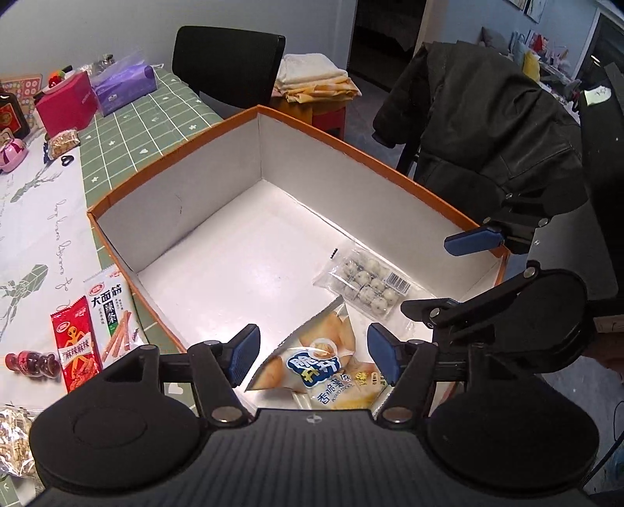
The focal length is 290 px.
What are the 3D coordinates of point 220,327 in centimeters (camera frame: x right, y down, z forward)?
(-9.1, 6.6, 27.0)

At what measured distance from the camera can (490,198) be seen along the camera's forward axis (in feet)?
1.63

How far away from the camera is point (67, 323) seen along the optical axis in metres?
0.24

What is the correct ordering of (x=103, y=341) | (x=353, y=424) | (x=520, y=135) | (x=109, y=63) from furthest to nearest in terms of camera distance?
(x=109, y=63) > (x=520, y=135) > (x=103, y=341) > (x=353, y=424)

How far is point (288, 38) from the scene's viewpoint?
93.9cm

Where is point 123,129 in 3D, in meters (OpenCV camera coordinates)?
(-0.386, -0.266, 0.456)

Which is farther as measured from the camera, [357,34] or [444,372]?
[357,34]

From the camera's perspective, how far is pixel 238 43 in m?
0.50

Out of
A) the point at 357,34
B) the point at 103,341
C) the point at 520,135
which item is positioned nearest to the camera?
the point at 103,341

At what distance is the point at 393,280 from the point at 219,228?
20.7 centimetres

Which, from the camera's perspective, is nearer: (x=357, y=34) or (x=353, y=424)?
(x=353, y=424)

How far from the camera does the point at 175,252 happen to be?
0.31 meters

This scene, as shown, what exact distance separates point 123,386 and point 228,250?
26.5cm

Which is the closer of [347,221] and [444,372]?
[444,372]

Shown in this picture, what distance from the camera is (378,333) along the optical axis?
0.426ft

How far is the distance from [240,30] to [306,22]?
649mm

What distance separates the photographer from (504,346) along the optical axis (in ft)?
0.33

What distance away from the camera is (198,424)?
2.13 inches

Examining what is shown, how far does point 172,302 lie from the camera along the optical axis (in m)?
0.28

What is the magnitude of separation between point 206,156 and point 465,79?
0.51 metres

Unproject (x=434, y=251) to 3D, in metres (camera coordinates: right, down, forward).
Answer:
(0.117, -0.008, 0.265)

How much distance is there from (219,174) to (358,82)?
8.055 feet

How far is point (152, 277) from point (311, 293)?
0.18 meters
